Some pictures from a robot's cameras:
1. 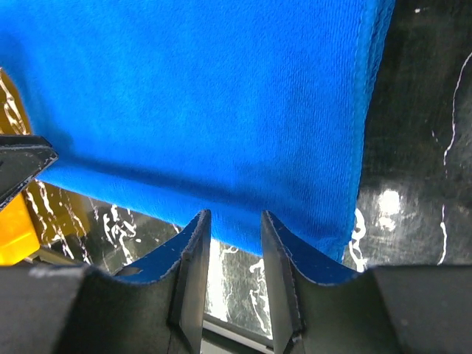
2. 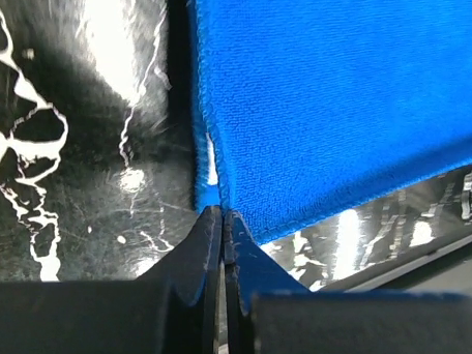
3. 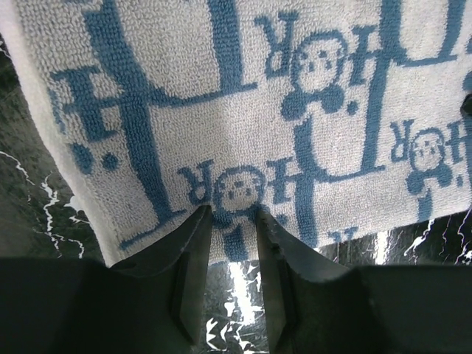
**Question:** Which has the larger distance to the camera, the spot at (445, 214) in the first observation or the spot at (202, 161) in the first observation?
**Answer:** the spot at (202, 161) in the first observation

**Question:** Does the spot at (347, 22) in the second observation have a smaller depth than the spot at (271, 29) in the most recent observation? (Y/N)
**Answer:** N

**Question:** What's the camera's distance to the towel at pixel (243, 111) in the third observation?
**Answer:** 126mm

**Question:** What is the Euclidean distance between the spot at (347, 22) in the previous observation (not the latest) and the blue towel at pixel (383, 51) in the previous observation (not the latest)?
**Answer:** 28mm

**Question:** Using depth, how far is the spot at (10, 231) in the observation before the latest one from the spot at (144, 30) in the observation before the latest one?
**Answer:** 90mm

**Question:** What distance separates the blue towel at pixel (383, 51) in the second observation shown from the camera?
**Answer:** 190mm

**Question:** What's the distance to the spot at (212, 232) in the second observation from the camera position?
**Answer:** 114mm

